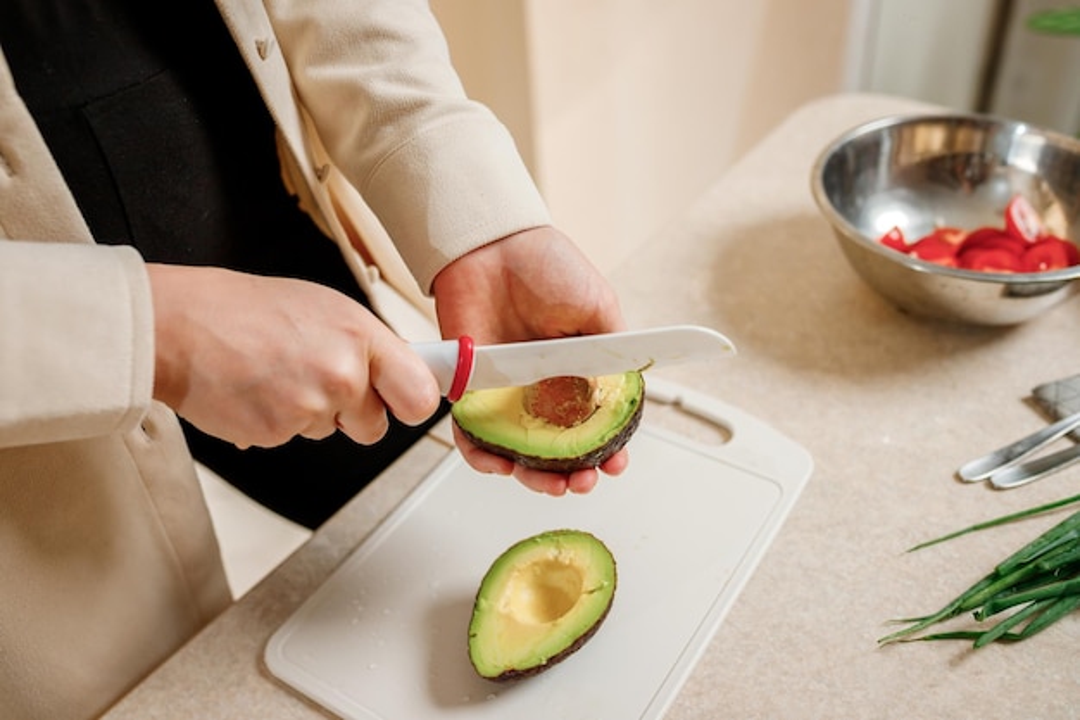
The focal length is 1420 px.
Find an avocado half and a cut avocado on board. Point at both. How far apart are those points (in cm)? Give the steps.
Avocado half: at (554, 420), depth ≈ 81.6 cm
Cut avocado on board: at (540, 603), depth ≈ 79.3 cm
Difference in the image plane ≈ 10.1 cm
Depth difference = 81.6 − 79.3 = 2.3 cm
Straight-line distance = √(difference in the image plane² + depth difference²) = √(10.1² + 2.3²) = 10.4 cm
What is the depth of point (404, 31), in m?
0.890
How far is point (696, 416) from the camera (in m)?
0.935
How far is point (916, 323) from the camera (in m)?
0.998
